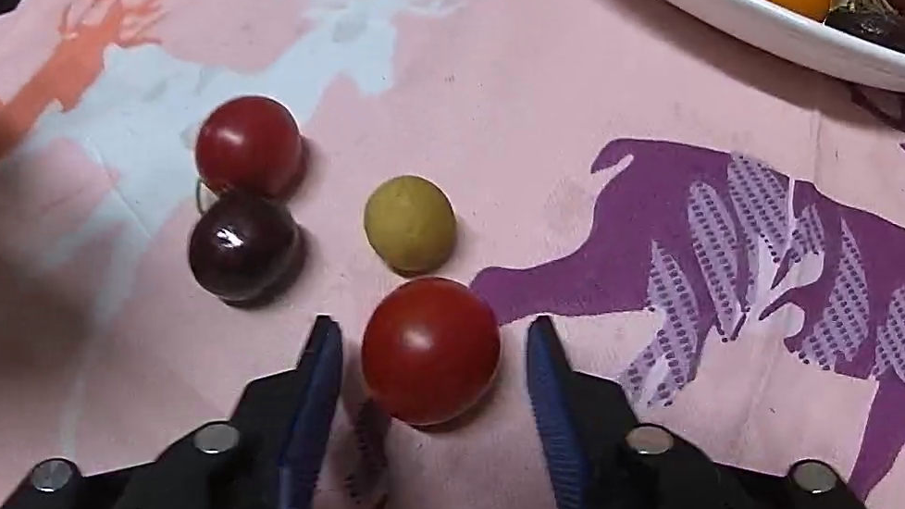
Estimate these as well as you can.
If a printed copy of the photo were rotated by 180 degrees twice, where would the red fruit @ [250, 146] be, left or right? -> Left.
Moving sideways at a steady speed, the dark cherry @ [245, 248] would exit the picture quickest by heading which way, left or right? -> Left.
If this image were projected onto a see-through screen, is the dark cherry @ [245, 248] on the right or left for viewers on the projector's side? -> Left.
If you stuck a marker halfway between the red fruit @ [250, 146] and the small yellow-green fruit @ [410, 225], which side of the marker would the red fruit @ [250, 146] be on, left or right? -> Left.
